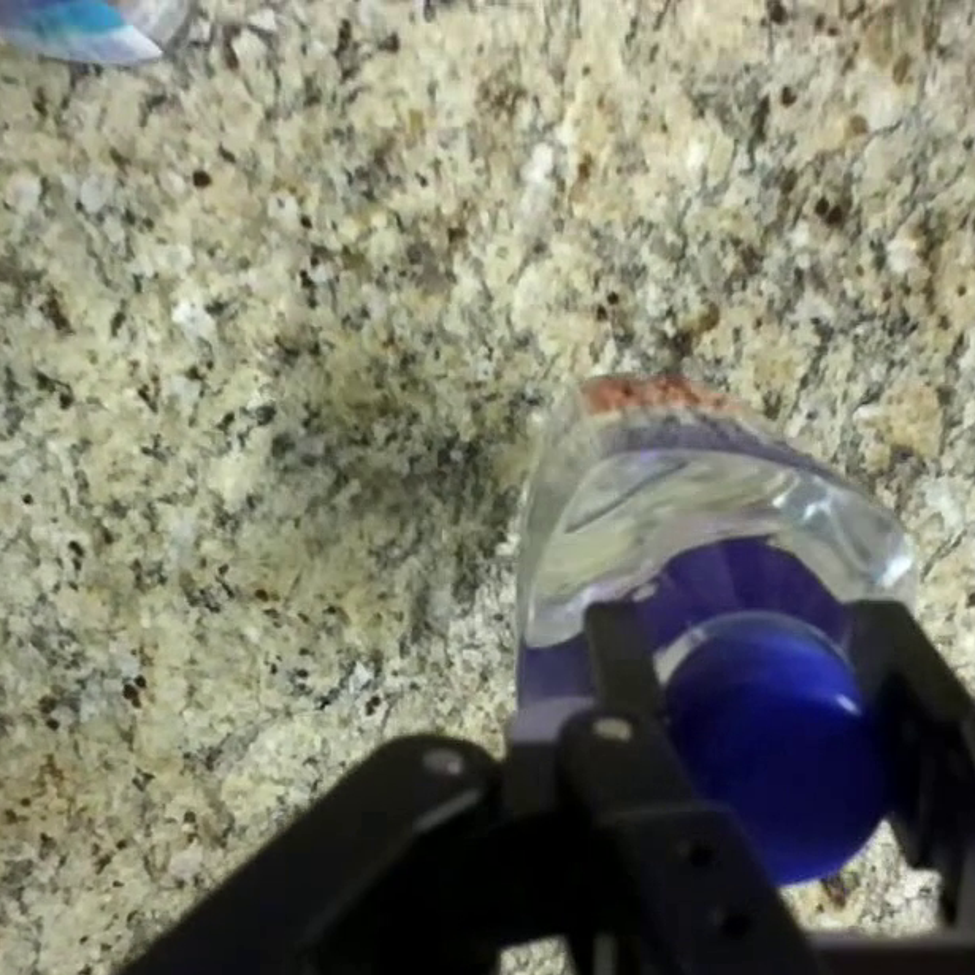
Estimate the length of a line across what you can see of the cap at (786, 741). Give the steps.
Real size ≈ 3.3 cm
Endpoints: (706, 640), (864, 840)
Size in pixels = √((864 - 706)² + (840 - 640)²) = 255 px
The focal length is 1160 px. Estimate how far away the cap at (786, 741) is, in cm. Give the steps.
Distance = focal length × real size / size in pixels = 1160 × 3.3 / 255 = 15.0 cm
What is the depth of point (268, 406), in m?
0.356
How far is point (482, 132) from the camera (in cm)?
34.2
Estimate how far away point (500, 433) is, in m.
0.361
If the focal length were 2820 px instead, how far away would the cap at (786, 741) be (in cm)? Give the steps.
Distance = focal length × real size / size in pixels = 2820 × 3.3 / 255 = 36.5 cm
